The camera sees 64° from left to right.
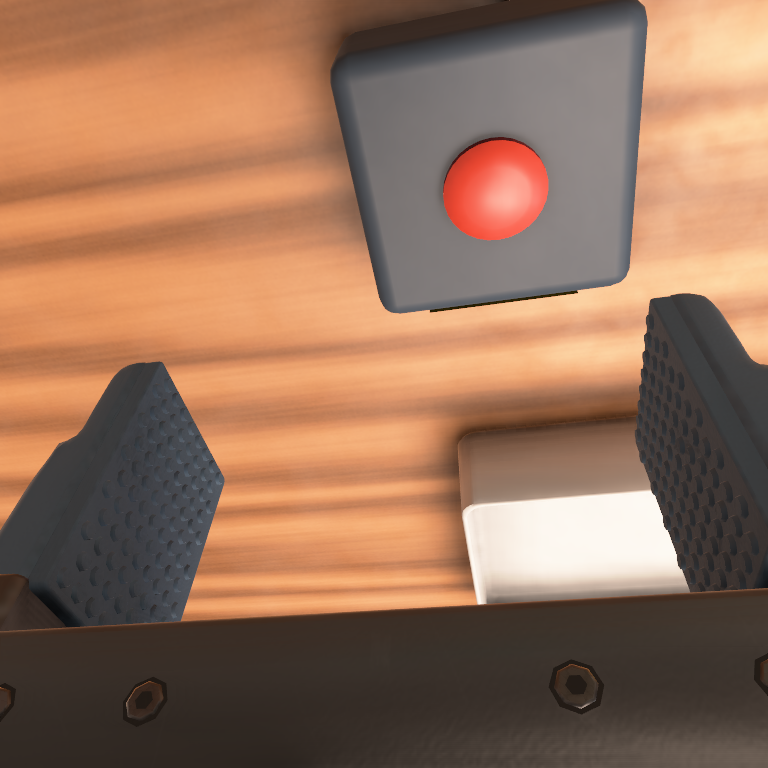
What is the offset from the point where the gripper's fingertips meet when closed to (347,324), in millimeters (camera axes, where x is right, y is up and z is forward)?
(-23, 34, 180)

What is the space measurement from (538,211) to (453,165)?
3.4 centimetres

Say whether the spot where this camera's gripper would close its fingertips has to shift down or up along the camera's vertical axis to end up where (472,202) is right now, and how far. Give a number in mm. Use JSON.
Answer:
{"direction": "up", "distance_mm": 66}

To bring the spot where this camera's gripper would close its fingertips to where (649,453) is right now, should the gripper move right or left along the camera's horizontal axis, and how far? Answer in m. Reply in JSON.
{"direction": "right", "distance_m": 0.047}

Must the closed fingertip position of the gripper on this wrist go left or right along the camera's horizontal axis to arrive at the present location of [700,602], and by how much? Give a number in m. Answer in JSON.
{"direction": "right", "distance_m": 0.026}

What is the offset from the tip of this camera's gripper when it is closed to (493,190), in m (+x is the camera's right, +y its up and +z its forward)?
(0.032, 0.069, 0.077)

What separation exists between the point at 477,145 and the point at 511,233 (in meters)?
0.034

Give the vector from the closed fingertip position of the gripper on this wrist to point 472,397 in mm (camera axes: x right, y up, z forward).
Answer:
(44, -4, 208)

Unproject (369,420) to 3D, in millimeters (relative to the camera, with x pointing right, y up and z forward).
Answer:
(-8, -21, 355)

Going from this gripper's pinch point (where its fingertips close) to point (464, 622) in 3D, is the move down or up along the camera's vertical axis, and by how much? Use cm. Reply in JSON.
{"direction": "down", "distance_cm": 2.1}

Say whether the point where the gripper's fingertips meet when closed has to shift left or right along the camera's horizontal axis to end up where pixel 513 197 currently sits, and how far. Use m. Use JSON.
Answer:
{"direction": "right", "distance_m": 0.039}

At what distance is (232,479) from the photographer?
1.293ft

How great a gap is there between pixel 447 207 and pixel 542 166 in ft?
0.112

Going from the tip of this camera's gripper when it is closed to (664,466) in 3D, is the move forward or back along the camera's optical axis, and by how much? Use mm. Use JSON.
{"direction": "back", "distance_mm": 19}

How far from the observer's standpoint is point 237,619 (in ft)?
0.228

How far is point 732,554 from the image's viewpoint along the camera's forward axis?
3.34 inches

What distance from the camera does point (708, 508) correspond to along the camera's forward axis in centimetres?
9.3

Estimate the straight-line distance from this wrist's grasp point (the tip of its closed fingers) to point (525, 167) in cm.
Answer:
11.3

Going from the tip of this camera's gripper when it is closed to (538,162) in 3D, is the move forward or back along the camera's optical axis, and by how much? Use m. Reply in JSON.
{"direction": "forward", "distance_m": 0.074}

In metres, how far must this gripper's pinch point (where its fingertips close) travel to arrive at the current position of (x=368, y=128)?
0.116
